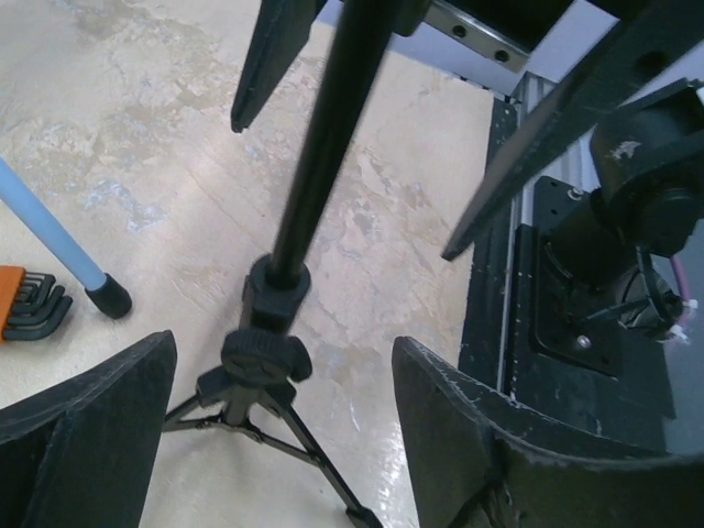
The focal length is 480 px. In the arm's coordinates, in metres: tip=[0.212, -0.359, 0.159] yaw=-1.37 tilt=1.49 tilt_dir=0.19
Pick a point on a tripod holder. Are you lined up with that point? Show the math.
Tripod holder: at (266, 358)
Going straight down, the gripper lands at: (282, 344)
Gap right in the picture ≈ -0.005 m
Gap up in the picture ≈ -0.007 m
Picture right, in the arm's axes = (cos(yaw), sin(yaw)) = (cos(-1.37), sin(-1.37)) = (0.199, -0.980)
Picture up, in the arm's axes = (-sin(yaw), cos(yaw)) = (0.980, 0.199)
Move = gap right × picture right + gap up × picture up = -0.005 × (0.199, -0.980) + (-0.007) × (0.980, 0.199) = (-0.008, 0.004) m
Goal = tip + move = (0.212, -0.359) + (-0.008, 0.004) = (0.204, -0.355) m
Distance to move = √((-0.008)² + 0.004²) = 0.009 m
Lined up (within 0.02 m)? 0.009 < 0.02, so yes
